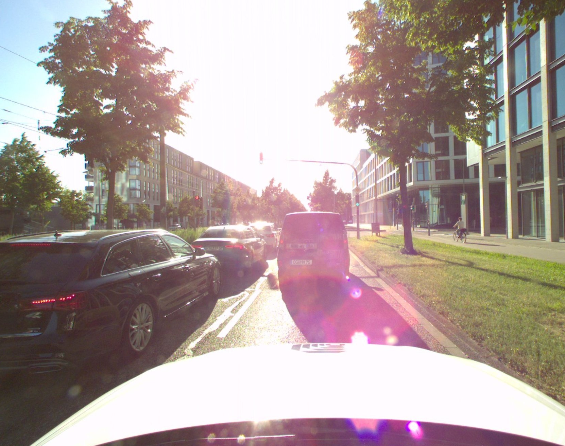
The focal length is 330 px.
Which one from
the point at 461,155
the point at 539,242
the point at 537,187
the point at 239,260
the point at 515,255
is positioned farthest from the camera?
the point at 461,155

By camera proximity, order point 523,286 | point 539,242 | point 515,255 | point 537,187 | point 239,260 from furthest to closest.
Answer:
1. point 537,187
2. point 539,242
3. point 515,255
4. point 239,260
5. point 523,286

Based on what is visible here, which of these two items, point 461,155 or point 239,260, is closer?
point 239,260

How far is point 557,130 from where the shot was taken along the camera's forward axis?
18.3m

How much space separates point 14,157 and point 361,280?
42.4 m

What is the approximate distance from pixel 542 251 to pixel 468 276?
32.1ft

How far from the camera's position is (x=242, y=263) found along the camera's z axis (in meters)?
9.33

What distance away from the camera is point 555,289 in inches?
236

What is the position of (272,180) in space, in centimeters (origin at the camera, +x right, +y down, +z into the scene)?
(-167, -882, 7031)

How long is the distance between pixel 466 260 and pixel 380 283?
4.57m

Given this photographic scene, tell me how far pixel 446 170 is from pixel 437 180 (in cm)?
214

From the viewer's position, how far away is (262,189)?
234 ft

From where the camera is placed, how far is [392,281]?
24.2 feet

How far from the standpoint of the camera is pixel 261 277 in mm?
8953

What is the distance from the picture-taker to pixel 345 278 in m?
7.94

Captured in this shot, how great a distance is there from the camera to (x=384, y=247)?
15639 mm

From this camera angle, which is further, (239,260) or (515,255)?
(515,255)

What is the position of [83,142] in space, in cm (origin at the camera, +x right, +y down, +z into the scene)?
(-706, -286, 1262)

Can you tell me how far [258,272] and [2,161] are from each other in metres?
37.8

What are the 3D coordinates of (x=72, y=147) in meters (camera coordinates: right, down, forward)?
(-7.89, -2.86, 13.45)

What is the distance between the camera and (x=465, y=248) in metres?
16.4

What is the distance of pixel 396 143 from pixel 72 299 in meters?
12.3

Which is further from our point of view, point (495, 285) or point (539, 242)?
point (539, 242)
